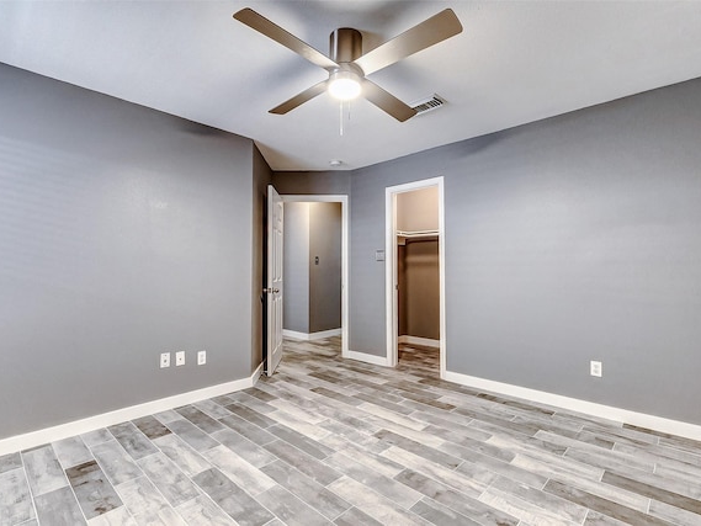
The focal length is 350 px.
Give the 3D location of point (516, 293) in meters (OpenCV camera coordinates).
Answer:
(1.57, 0.29, 3.42)

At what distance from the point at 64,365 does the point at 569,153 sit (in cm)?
433

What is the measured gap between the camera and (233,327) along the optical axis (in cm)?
343

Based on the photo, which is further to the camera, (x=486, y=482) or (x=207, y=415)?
(x=207, y=415)

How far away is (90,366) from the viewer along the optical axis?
2573 millimetres

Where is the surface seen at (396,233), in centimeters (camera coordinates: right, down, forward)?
(56, -37, 446)

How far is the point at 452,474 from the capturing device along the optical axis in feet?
6.77

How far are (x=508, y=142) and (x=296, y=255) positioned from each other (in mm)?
3819

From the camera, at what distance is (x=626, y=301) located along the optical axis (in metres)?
2.86

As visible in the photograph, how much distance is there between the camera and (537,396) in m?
3.25

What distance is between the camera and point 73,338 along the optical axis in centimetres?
250

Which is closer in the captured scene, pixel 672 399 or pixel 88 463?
pixel 88 463

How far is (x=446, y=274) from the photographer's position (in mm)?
3894

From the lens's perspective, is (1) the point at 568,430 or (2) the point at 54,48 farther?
(1) the point at 568,430

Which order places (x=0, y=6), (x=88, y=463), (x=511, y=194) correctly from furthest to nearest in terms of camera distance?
(x=511, y=194) → (x=88, y=463) → (x=0, y=6)

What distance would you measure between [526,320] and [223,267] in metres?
2.91

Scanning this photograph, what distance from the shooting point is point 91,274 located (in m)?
2.60

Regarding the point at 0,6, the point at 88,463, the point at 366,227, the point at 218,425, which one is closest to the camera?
the point at 0,6

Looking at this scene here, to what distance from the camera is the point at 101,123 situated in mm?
2663

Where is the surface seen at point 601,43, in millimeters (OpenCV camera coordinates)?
(1496, -1310, 2167)

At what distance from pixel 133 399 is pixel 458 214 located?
137 inches

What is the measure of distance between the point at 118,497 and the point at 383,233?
3469 mm

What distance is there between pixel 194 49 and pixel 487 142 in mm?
2757
